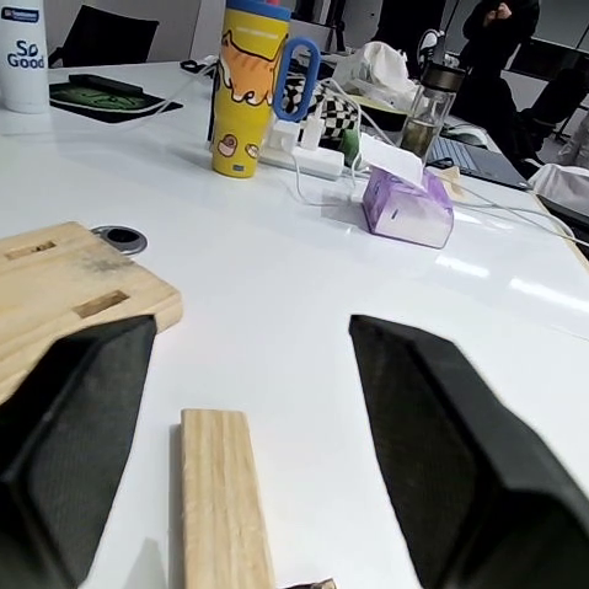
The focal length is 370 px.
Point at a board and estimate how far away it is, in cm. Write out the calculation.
Location: (226, 544)
Edge pixels: (183, 501), (259, 498)
Size in pixels = sqrt((259 - 183)^2 + (501 - 498)^2) = 76 px
True size ≈ 3.4 cm
Depth = focal length * true size / size in pixels = 370 * 3.4 / 76 = 16.6 cm
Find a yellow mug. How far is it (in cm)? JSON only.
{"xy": [256, 49], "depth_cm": 46.4}
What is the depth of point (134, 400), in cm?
8.9
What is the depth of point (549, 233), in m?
0.62
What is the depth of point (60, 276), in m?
0.26
